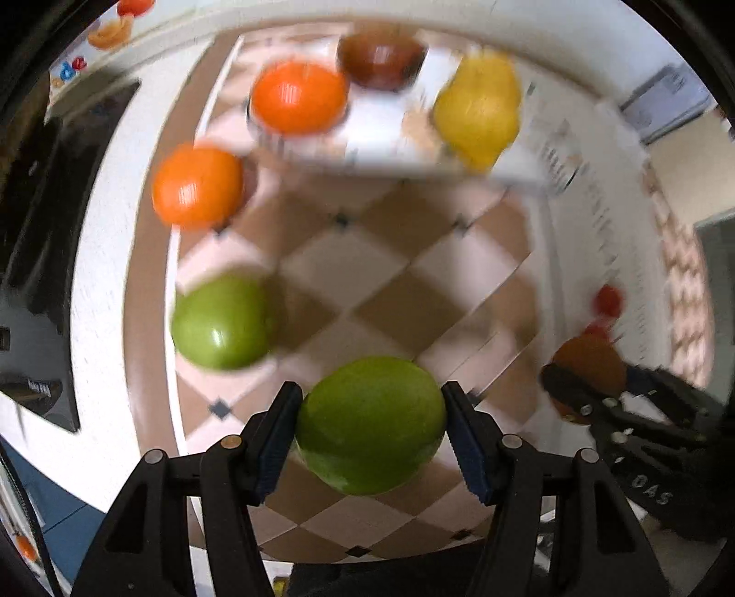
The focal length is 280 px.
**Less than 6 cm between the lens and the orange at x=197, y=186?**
No.

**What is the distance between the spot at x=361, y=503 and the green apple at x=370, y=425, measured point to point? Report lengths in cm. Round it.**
approx 12 cm

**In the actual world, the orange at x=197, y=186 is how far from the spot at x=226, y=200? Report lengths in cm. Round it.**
2 cm

